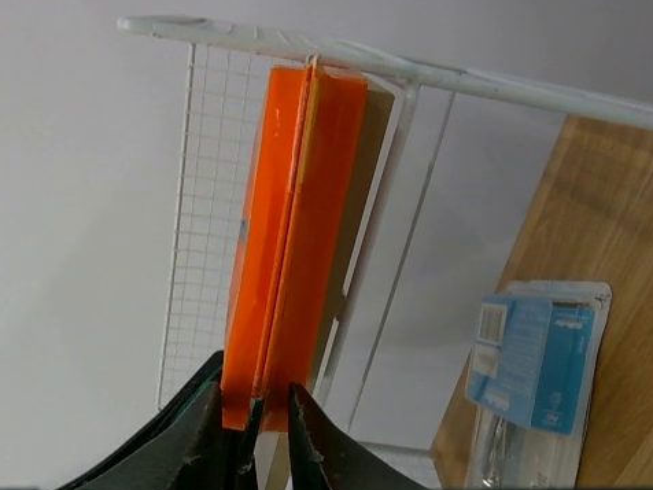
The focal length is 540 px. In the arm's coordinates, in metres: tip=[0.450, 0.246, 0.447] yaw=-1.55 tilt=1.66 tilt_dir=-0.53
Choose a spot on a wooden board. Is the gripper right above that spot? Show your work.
Wooden board: at (613, 218)
Spot straight below the gripper: (252, 398)
Error right in the image ~ 0.063 m
Error up in the image ~ 0.134 m
Image right, in the arm's axes = (cos(yaw), sin(yaw)) = (cos(-1.55), sin(-1.55)) = (0.021, -1.000)
Image up, in the arm's axes = (-sin(yaw), cos(yaw)) = (1.000, 0.021)
Move = error right * image right + error up * image up = 0.063 * (0.021, -1.000) + 0.134 * (1.000, 0.021) = (0.135, -0.060) m
Target = tip + move = (0.450, 0.246) + (0.135, -0.060) = (0.585, 0.186) m
Distance to move = sqrt(0.135**2 + (-0.060)**2) = 0.148 m
Lined up (within 0.02 m)? 0.148 >= 0.02, so no
